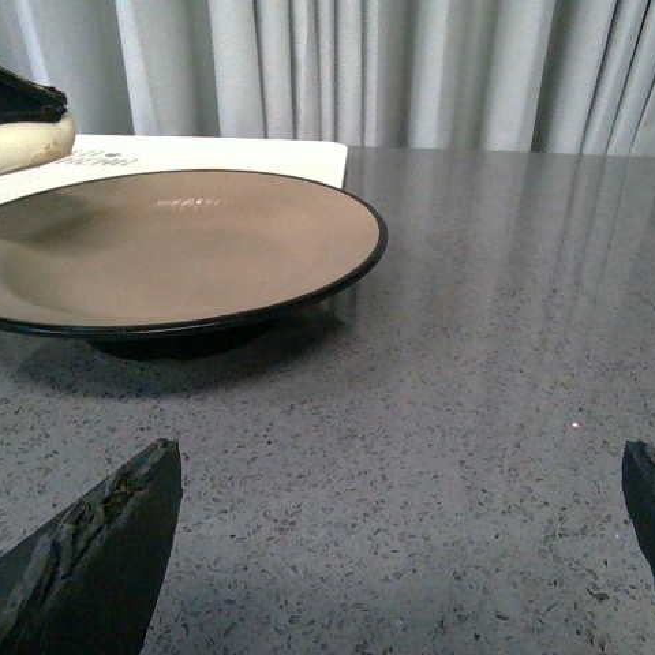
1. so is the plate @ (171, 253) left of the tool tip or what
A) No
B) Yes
B)
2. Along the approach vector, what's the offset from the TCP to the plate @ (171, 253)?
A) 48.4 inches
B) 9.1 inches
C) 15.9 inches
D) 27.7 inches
B)
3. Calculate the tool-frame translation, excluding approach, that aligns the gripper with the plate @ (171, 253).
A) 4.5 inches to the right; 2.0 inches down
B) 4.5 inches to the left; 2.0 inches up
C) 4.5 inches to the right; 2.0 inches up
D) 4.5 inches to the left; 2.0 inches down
D)
